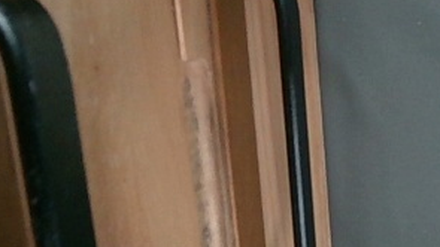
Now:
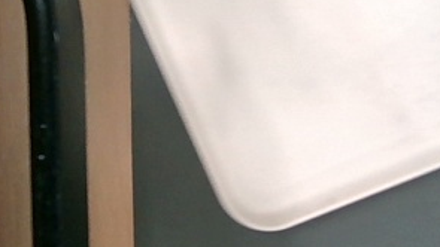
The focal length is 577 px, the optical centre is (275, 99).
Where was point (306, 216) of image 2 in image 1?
out of view
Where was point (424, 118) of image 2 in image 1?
out of view
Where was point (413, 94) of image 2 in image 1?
out of view
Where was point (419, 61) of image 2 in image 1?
out of view
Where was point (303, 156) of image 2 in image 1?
out of view
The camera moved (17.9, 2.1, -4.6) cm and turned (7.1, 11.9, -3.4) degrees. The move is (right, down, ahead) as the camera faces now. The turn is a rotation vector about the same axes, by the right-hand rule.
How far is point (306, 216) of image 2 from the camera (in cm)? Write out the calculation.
In image 1: out of view, so can't triangulate
Estimated depth ≈ 39.0 cm
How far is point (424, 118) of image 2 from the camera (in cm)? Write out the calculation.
In image 1: out of view, so can't triangulate
Estimated depth ≈ 37.1 cm
